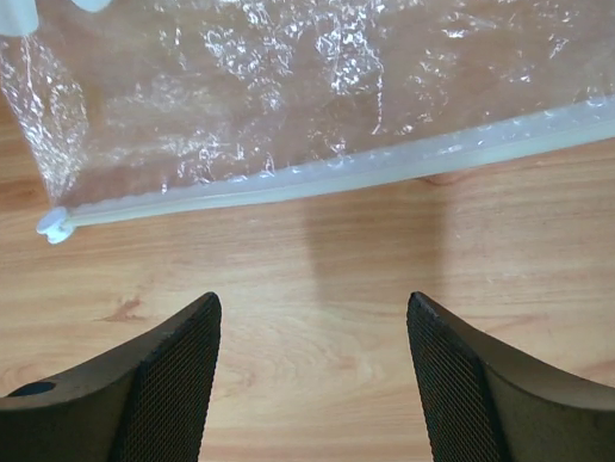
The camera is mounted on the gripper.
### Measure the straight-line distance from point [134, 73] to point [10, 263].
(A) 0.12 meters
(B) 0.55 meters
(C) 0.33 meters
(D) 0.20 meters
(A)

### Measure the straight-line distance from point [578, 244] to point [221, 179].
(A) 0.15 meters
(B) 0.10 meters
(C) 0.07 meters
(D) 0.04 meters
(A)

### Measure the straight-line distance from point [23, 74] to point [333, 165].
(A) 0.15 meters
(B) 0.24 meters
(A)

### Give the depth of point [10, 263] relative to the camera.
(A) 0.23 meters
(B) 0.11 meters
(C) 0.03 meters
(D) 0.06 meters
(A)

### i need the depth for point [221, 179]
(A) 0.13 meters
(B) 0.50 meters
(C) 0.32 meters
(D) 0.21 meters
(D)

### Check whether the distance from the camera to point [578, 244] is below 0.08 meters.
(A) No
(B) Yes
(A)

